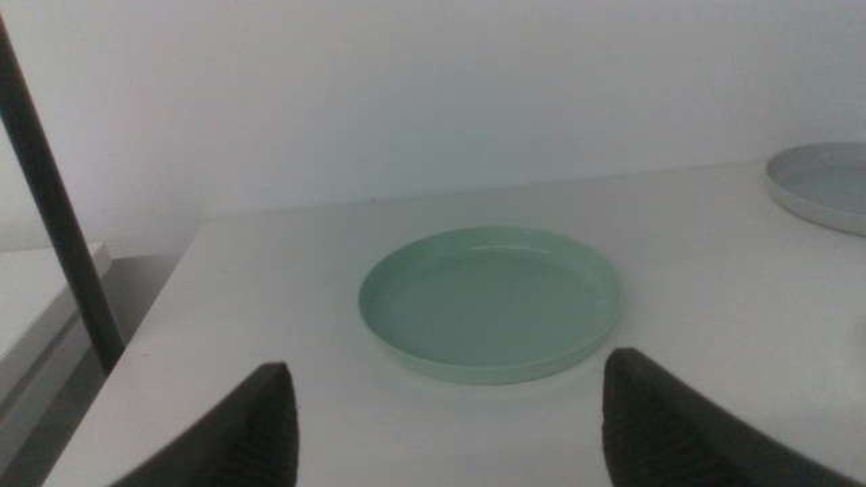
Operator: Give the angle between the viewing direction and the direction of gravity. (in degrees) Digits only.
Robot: 64
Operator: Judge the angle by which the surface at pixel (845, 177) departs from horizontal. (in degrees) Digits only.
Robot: 1
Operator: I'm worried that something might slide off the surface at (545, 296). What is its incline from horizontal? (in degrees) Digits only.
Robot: 0
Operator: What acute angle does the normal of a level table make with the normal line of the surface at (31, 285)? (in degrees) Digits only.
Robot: 0
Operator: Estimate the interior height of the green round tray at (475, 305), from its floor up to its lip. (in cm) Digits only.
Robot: 1.6
